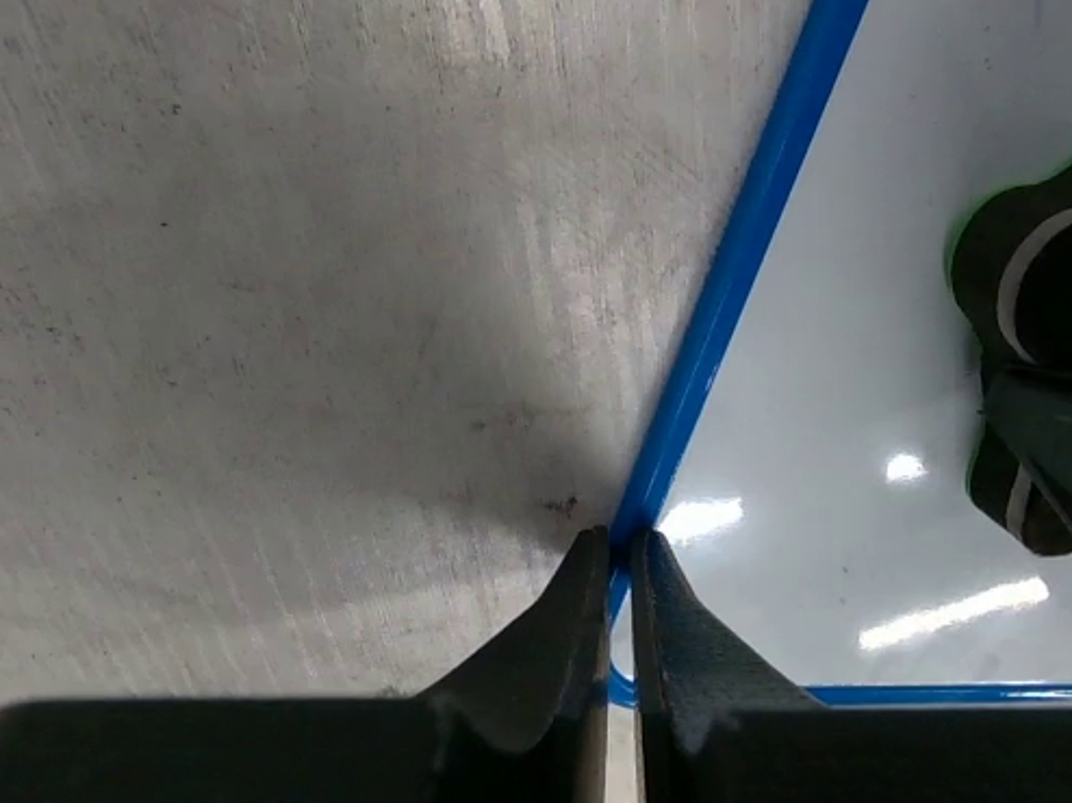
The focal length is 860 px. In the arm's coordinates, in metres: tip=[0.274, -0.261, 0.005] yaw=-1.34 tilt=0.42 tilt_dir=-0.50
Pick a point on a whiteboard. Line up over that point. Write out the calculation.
Whiteboard: pixel (1018, 40)
Going straight down, the gripper lands at: (588, 549)
Error right in the picture ≈ 0.066 m
Error up in the picture ≈ 0.080 m
Picture right, in the arm's axes = (cos(yaw), sin(yaw)) = (cos(-1.34), sin(-1.34)) = (0.229, -0.973)
Picture up, in the arm's axes = (-sin(yaw), cos(yaw)) = (0.973, 0.229)
Move = error right × picture right + error up × picture up = 0.066 × (0.229, -0.973) + 0.080 × (0.973, 0.229) = (0.093, -0.046) m
Goal = tip + move = (0.274, -0.261) + (0.093, -0.046) = (0.367, -0.307) m
Length of the move = √(0.093² + (-0.046)²) = 0.104 m
Lined up before the move (within 0.02 m)? 0.104 ≥ 0.02, so no
